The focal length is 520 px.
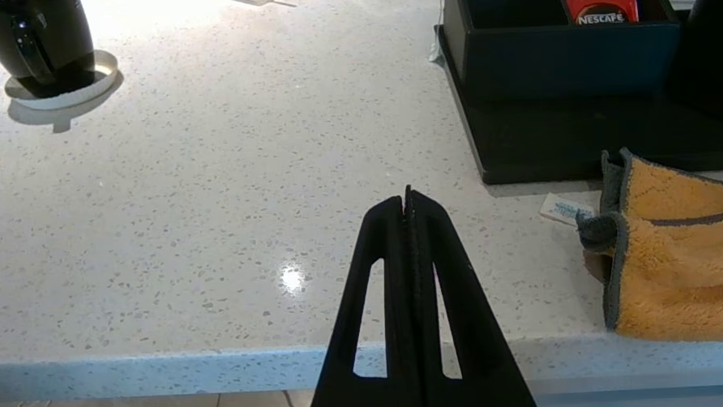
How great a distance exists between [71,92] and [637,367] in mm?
481

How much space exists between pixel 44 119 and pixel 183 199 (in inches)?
7.46

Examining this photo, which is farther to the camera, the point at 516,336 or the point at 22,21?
the point at 22,21

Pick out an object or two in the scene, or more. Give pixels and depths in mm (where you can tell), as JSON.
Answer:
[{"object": "black divided box", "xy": [559, 27]}, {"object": "black tray", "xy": [545, 145], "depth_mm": 365}]

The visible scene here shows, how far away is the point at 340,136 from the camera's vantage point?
0.390 m

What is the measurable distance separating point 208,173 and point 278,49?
0.193 metres

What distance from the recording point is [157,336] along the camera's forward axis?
0.264 metres

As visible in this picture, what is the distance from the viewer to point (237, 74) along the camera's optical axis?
1.561 feet

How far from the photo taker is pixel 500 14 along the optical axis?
17.75 inches

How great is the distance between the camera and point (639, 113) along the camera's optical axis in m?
0.401

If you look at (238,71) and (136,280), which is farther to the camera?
(238,71)

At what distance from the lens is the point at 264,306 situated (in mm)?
274

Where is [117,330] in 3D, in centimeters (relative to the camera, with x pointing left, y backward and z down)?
(12.7, -26.9, 6.6)

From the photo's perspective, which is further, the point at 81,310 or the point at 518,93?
the point at 518,93

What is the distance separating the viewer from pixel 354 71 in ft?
1.526

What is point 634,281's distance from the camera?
249mm

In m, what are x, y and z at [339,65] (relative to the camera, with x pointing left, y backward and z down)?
(0.020, -0.475, -0.122)
